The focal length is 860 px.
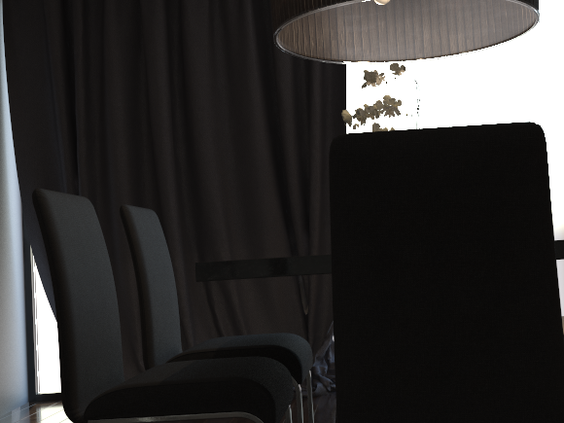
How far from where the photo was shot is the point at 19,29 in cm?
520

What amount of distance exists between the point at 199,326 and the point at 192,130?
114 centimetres

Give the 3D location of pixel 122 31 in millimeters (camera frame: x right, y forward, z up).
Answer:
(-933, 5106, 1058)

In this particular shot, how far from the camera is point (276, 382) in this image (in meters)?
2.15

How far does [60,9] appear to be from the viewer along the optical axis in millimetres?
5138

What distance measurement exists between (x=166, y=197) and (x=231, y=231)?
0.43 m

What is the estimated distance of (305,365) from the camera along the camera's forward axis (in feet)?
9.22

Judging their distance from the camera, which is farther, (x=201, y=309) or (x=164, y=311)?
(x=201, y=309)

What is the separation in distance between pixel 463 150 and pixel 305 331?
374cm

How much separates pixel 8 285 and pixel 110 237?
0.63 m

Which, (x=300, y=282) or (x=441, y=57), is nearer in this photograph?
(x=441, y=57)

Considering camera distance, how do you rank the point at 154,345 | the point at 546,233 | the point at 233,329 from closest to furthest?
the point at 546,233
the point at 154,345
the point at 233,329

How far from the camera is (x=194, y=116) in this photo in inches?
199

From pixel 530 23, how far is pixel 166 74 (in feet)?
9.50

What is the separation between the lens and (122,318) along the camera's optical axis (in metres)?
4.90

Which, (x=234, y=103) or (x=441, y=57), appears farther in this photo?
(x=234, y=103)

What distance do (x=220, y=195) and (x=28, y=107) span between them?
1.25 meters

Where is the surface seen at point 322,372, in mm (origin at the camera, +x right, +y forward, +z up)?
(229, 4836, -909)

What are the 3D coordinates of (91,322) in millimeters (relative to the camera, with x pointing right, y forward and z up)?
(-475, 2205, -278)

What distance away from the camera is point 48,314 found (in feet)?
17.5

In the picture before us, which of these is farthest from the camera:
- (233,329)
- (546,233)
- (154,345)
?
(233,329)

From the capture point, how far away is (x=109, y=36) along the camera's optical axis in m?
5.06

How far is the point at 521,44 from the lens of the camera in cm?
528
